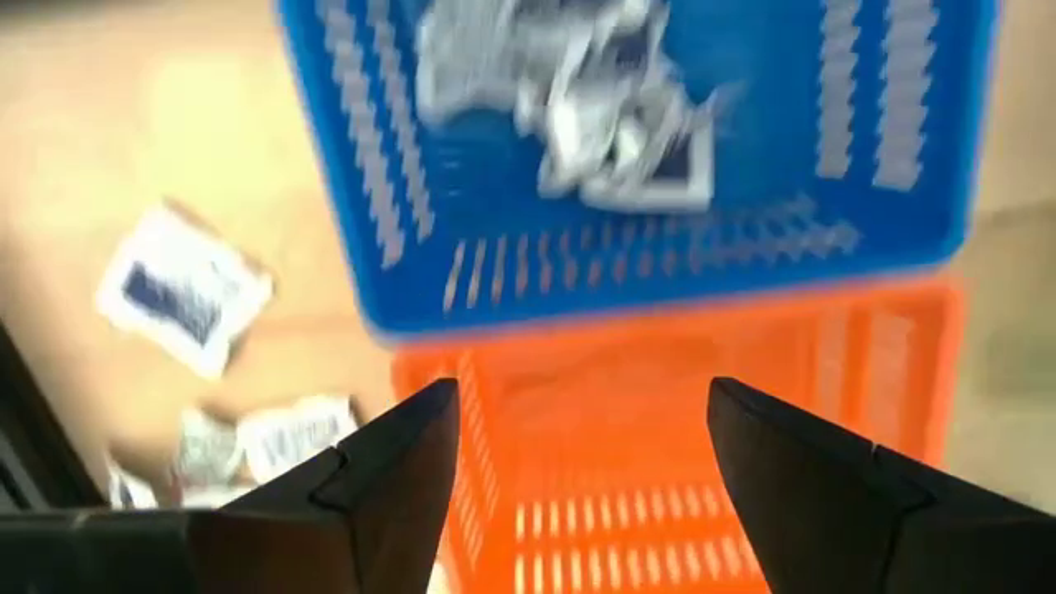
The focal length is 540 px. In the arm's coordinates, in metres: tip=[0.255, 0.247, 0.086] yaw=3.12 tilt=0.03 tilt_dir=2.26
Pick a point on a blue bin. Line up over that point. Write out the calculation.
Blue bin: at (848, 139)
Going straight down, the gripper lands at: (569, 330)
Gap right in the picture ~ 0.084 m
Gap up in the picture ~ 0.045 m
Picture right, in the arm's axes = (cos(yaw), sin(yaw)) = (cos(3.12), sin(3.12)) = (-1.000, 0.022)
Picture up, in the arm's axes = (-sin(yaw), cos(yaw)) = (-0.022, -1.000)
Move = gap right * picture right + gap up * picture up = 0.084 * (-1.000, 0.022) + 0.045 * (-0.022, -1.000) = (-0.085, -0.043) m
New position = tip + move = (0.255, 0.247) + (-0.085, -0.043) = (0.170, 0.204) m
Distance to move = sqrt((-0.085)**2 + (-0.043)**2) = 0.095 m
Lined up to begin with (within 0.02 m)? 0.095 >= 0.02, so no
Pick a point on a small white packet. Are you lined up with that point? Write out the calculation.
Small white packet: at (185, 294)
Going straight down, the gripper lands at: (569, 330)
Gap right in the picture ~ -0.135 m
Gap up in the picture ~ -0.009 m (measured parallel to the ground, though from here the point appears above the landing spot)
Picture right, in the arm's axes = (cos(yaw), sin(yaw)) = (cos(3.12), sin(3.12)) = (-1.000, 0.022)
Picture up, in the arm's axes = (-sin(yaw), cos(yaw)) = (-0.022, -1.000)
Move = gap right * picture right + gap up * picture up = -0.135 * (-1.000, 0.022) + (-0.009) * (-0.022, -1.000) = (0.135, 0.006) m
New position = tip + move = (0.255, 0.247) + (0.135, 0.006) = (0.390, 0.253) m
Distance to move = sqrt(0.135**2 + 0.006**2) = 0.135 m
Lined up (within 0.02 m)? 0.135 >= 0.02, so no
